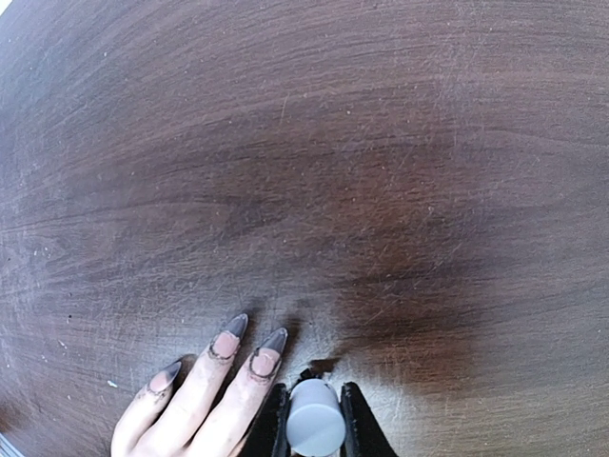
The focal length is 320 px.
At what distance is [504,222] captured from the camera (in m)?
0.11

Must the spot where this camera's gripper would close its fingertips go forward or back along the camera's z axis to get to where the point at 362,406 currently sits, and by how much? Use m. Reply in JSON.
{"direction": "back", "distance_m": 0.019}

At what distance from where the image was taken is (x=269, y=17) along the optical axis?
0.447 ft

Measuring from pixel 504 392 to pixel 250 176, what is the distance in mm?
143

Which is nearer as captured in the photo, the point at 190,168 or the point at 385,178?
the point at 385,178

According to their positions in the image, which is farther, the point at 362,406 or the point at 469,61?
the point at 469,61

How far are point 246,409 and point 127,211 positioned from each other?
120 mm

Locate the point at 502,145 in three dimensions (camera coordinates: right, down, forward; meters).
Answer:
(0.075, -0.032, 0.108)

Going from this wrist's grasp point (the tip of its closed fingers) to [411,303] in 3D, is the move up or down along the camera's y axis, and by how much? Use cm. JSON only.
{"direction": "up", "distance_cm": 2.5}

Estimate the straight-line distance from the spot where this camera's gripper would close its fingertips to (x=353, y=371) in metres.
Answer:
0.04

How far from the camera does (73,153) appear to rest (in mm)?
177

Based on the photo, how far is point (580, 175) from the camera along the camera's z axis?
97 mm

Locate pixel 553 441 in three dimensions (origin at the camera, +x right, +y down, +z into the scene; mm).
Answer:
(112, 98, 95)

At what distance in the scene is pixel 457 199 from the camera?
0.371 ft

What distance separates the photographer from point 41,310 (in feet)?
0.63

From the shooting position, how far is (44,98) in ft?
0.65

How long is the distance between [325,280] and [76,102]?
0.21m

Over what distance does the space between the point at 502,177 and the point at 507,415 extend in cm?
10.0

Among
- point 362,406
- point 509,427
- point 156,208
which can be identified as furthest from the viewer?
point 156,208

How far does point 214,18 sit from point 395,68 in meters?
0.10

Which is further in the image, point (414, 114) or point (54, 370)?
point (54, 370)

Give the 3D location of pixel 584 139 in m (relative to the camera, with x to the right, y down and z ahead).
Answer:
(0.114, -0.036, 0.096)

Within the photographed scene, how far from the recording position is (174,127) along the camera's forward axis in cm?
15.0

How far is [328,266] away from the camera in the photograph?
0.416 ft

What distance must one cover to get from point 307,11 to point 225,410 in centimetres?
18.2

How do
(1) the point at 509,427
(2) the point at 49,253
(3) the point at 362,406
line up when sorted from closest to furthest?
(3) the point at 362,406 → (1) the point at 509,427 → (2) the point at 49,253

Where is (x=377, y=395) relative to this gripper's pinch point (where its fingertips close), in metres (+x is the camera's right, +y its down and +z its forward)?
(0.027, 0.016, 0.028)
